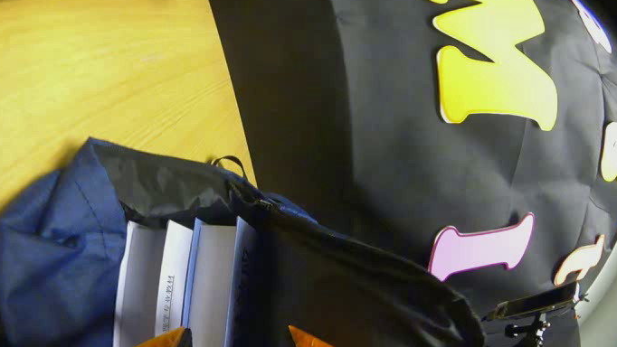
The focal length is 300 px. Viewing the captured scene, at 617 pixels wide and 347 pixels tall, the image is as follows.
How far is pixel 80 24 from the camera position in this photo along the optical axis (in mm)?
143

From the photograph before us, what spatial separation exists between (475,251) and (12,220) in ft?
2.351

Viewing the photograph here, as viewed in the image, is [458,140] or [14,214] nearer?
[14,214]

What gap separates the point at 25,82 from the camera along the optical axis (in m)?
0.105

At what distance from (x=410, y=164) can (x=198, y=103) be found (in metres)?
0.355

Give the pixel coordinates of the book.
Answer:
(211, 310)

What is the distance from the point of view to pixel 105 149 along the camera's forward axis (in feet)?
0.436

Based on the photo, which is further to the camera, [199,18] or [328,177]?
[328,177]

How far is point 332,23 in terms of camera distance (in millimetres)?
381

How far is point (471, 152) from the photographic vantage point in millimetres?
479

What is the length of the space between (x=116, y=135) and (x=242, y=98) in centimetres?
27.2

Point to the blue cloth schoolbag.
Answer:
(59, 274)

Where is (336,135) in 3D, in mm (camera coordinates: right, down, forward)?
(47, -68, 456)

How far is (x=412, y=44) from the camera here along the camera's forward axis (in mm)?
403

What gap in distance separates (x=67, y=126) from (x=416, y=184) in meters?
0.507

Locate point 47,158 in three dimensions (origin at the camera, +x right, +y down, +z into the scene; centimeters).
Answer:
(-16.4, -2.0, 12.8)

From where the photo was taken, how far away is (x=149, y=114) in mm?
243

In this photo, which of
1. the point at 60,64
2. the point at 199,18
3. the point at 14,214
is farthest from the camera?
the point at 199,18

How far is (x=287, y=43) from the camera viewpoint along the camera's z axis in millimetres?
394
